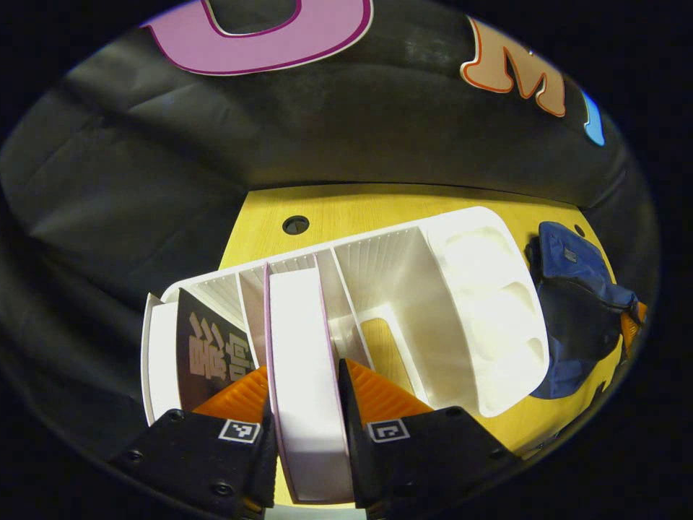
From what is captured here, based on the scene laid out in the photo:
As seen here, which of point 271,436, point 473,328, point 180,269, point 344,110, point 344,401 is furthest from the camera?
point 180,269

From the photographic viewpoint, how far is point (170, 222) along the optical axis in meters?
0.36

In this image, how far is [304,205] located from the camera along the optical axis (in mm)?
469

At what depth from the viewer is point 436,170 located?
0.40 meters

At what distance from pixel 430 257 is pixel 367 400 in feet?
0.48

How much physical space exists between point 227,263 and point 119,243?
0.24 m

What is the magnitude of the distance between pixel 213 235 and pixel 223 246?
0.05 meters

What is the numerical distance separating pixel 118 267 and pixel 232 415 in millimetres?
452

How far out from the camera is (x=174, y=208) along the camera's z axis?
0.35m

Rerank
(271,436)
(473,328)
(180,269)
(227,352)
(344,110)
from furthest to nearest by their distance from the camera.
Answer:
(180,269), (344,110), (473,328), (227,352), (271,436)

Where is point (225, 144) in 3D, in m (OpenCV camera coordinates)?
(-0.196, -0.228, 0.307)

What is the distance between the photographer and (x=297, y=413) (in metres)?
0.08

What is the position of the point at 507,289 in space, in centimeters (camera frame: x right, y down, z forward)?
(15.1, 2.9, 17.4)

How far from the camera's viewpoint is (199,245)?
0.44m

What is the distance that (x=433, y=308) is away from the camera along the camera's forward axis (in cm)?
21.0

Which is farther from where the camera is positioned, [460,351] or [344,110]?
[344,110]

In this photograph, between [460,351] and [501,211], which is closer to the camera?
[460,351]

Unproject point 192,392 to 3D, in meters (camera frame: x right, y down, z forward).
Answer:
(-0.071, 0.073, 0.074)

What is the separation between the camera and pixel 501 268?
18.8cm

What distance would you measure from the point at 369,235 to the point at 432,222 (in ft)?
0.20

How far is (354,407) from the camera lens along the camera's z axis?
8.3cm

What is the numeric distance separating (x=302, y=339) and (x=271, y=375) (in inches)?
1.07
